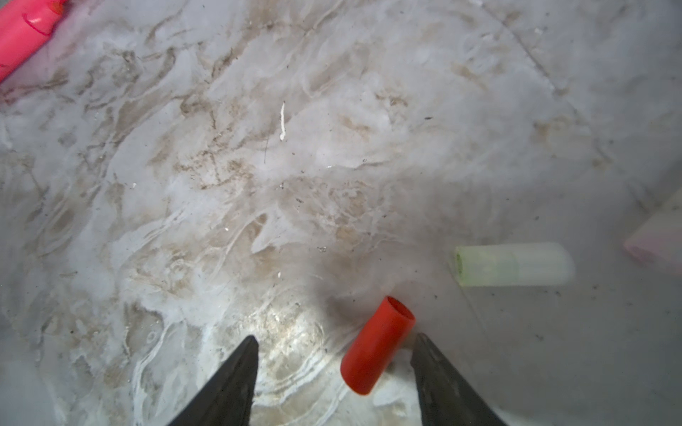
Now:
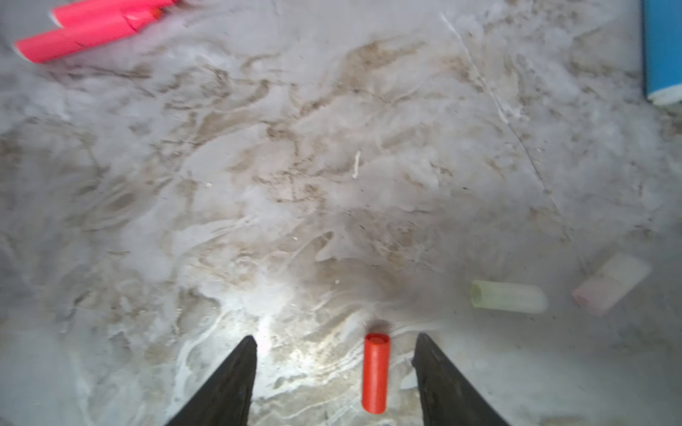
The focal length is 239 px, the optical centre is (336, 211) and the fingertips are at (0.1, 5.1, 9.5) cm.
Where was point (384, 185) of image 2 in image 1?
[319, 140]
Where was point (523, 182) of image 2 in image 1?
[516, 87]
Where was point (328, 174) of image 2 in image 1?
[251, 142]
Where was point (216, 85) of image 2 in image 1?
[125, 69]
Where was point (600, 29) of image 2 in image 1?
out of view
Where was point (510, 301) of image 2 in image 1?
[513, 272]
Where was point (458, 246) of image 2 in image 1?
[428, 202]
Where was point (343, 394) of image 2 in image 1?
[305, 414]
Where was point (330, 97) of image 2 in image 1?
[241, 45]
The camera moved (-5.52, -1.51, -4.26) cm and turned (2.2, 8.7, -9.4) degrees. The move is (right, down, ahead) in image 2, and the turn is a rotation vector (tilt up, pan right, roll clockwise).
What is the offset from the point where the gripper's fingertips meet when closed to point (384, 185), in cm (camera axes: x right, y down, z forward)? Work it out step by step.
Same point in image 1: (319, 140)
Lens distortion: small
Corrected for the turn = (319, 140) rotated by (-2.2, -8.7, 9.4) degrees = (294, 144)
Shift in x = 294 − 384 = -90 px
Pixels from centre = 294 − 336 = -42 px
Depth = (focal length × move right − pixels from centre × move ahead) / shift = (239 × (-5.52) − (-42) × (-4.26)) / (-90) = (-1319.28 − 178.92) / (-90) = -1498.2 / (-90) = 16.6 cm
Right of the camera = (x − centre x) × depth / focal length = (384 − 336) × 16.6 / 239 = 3.3 cm
Down from the camera = (y − centre y) × depth / focal length = (185 − 211) × 16.6 / 239 = -1.8 cm
Offset = (right, down, depth) − fingertips = (3.3, -1.8, 16.6) − (0.1, 5.1, 9.5) = (3.2, -6.9, 7.1) cm
Between the fingers? no
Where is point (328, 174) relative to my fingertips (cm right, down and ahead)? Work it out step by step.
Same point in image 1: (251, 142)
Lens distortion: small
Corrected for the turn = (251, 142) rotated by (-2.2, -8.7, 9.4) degrees = (222, 131)
Shift in x = 222 − 328 = -106 px
Pixels from centre = 222 − 336 = -114 px
Depth = (focal length × move right − pixels from centre × move ahead) / shift = (239 × (-5.52) − (-114) × (-4.26)) / (-106) = (-1319.28 − 485.64) / (-106) = -1804.92 / (-106) = 17.0 cm
Right of the camera = (x − centre x) × depth / focal length = (328 − 336) × 17.0 / 239 = -0.6 cm
Down from the camera = (y − centre y) × depth / focal length = (174 − 211) × 17.0 / 239 = -2.6 cm
Offset = (right, down, depth) − fingertips = (-0.6, -2.6, 17.0) − (0.1, 5.1, 9.5) = (-0.7, -7.7, 7.5) cm
Between the fingers? no
